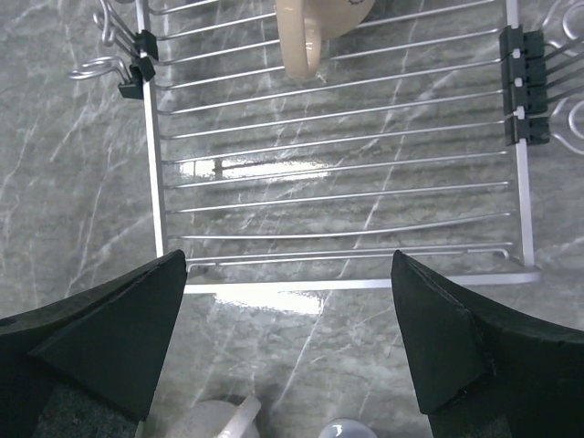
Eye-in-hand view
lateral correction for the cream mug near (x=307, y=22): Right: 1cm.
the cream mug near (x=307, y=22) approach depth from fingertips: 17cm.
